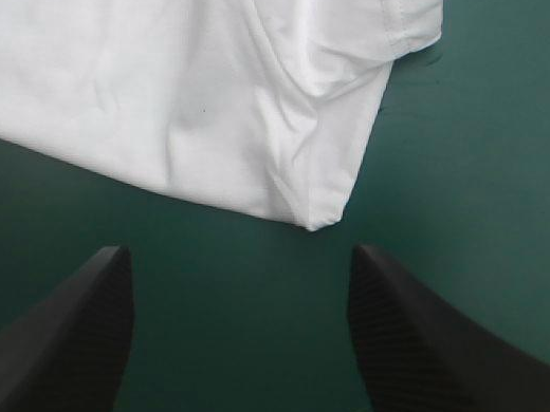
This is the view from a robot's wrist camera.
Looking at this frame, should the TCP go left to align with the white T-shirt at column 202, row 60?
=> Yes.
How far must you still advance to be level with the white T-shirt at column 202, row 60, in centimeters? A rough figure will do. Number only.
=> 13
